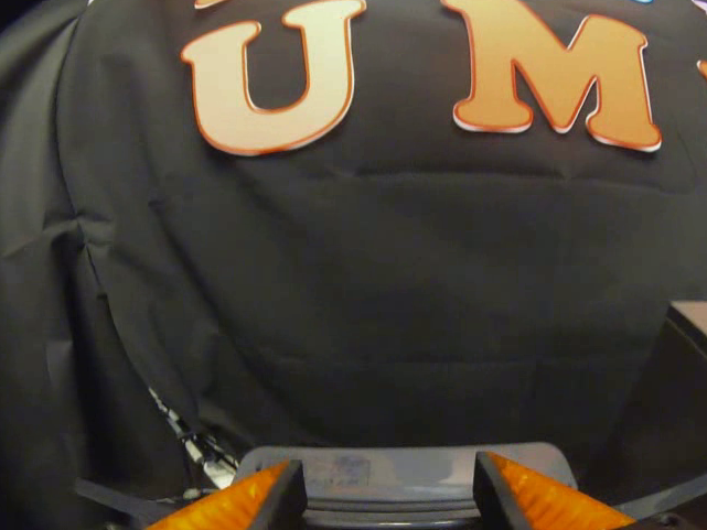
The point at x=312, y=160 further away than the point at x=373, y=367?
no
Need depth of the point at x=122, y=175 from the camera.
~27.8 inches
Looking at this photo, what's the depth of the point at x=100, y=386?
~27.8 inches
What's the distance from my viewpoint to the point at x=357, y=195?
~25.6 inches
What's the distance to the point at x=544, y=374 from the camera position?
~27.6 inches
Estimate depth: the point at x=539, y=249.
~24.2 inches
